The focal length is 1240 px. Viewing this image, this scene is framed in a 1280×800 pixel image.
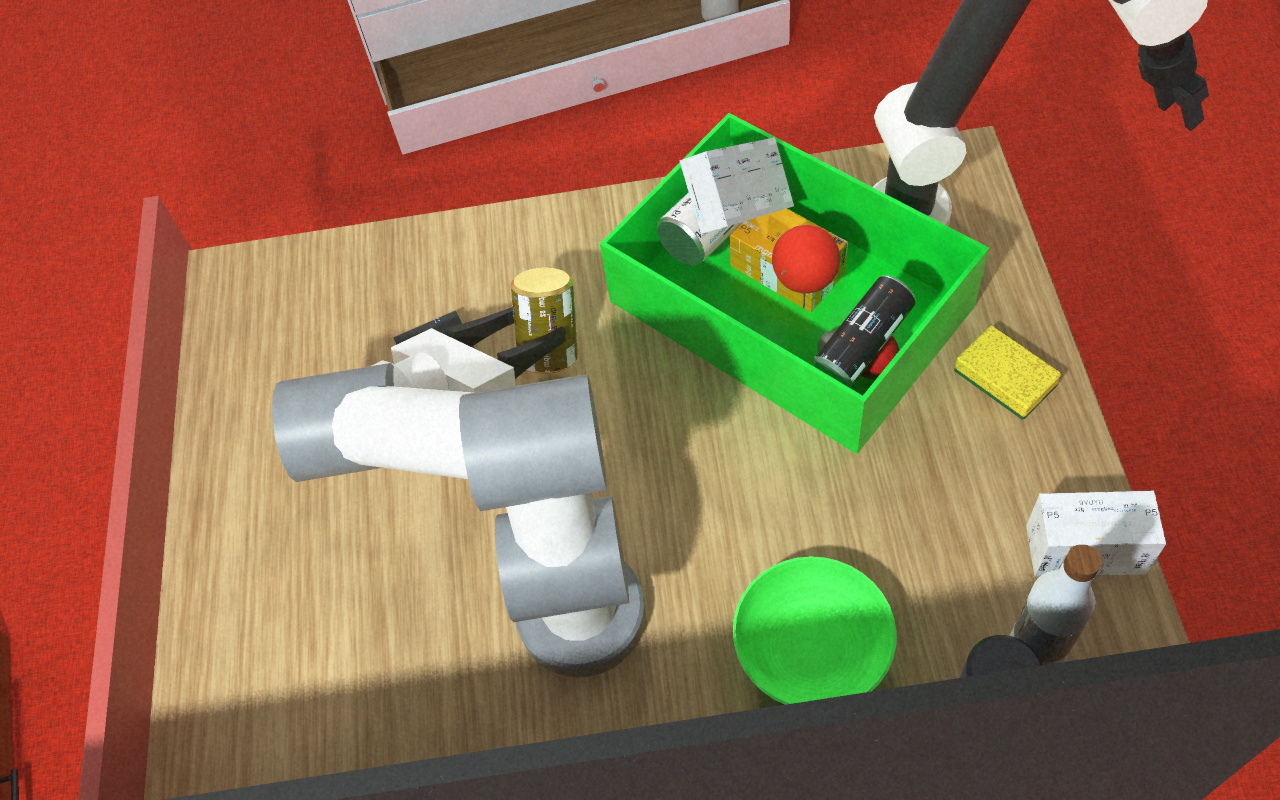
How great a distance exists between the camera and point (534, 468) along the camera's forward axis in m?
1.10

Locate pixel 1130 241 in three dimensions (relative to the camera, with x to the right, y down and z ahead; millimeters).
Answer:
(934, -302, 2369)

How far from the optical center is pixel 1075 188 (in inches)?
96.28

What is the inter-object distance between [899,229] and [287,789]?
0.97 m

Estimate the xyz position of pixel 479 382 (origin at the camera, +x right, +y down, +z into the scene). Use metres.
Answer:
(-0.175, -0.019, 1.355)

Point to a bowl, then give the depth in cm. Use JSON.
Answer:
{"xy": [814, 631], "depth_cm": 135.2}

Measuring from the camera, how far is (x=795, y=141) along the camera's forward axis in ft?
8.43

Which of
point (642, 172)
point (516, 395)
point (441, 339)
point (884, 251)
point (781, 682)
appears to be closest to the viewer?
point (516, 395)

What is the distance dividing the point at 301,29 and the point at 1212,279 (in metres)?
2.03

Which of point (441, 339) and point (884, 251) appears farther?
point (884, 251)

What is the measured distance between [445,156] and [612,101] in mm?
377

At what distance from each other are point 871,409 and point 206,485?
0.80 m

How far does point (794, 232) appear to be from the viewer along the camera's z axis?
146.0 cm

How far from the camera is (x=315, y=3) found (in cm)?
291.9

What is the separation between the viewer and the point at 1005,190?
1649 millimetres

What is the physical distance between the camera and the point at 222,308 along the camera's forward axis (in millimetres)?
1658

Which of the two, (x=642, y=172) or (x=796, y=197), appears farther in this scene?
(x=642, y=172)

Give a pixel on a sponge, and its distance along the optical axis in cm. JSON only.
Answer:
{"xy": [1007, 372], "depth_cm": 147.1}

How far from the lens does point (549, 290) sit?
1.45 m
